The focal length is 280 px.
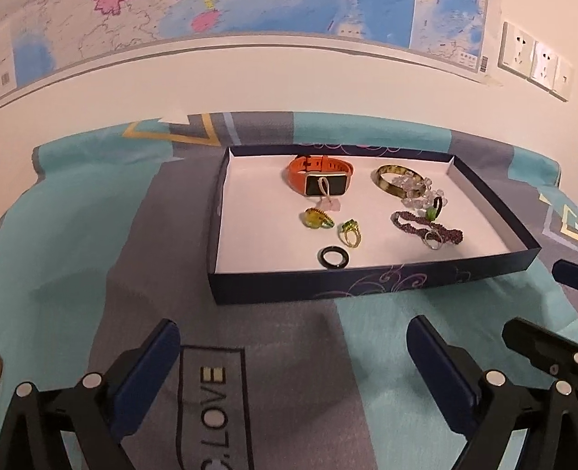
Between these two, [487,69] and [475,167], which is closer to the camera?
[487,69]

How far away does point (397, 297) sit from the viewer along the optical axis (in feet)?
0.629

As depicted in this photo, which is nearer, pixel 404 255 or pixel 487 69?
pixel 404 255

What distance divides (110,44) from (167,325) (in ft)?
1.299

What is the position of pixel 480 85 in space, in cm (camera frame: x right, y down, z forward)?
(31.3, -24.8, 33.7)

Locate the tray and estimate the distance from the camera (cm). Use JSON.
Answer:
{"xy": [382, 282], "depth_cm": 18.2}

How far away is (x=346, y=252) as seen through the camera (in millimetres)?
220

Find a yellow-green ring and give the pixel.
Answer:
(315,219)

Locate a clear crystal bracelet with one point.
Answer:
(416, 187)

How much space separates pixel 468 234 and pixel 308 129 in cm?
24.1

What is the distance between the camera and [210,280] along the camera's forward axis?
163 mm

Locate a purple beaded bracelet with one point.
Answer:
[428,224]

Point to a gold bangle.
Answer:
(396, 178)

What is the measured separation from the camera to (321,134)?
36.7cm

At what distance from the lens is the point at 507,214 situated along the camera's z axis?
9.46 inches

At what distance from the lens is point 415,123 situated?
0.379 metres

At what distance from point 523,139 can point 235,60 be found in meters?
0.542

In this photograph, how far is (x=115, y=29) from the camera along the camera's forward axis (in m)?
0.251

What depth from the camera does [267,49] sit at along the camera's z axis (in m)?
0.308

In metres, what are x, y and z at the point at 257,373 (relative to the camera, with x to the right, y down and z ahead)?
(-0.018, 0.079, 0.147)

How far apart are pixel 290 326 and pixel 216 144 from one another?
0.928 ft

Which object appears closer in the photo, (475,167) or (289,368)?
(289,368)

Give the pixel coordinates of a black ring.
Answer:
(334, 258)
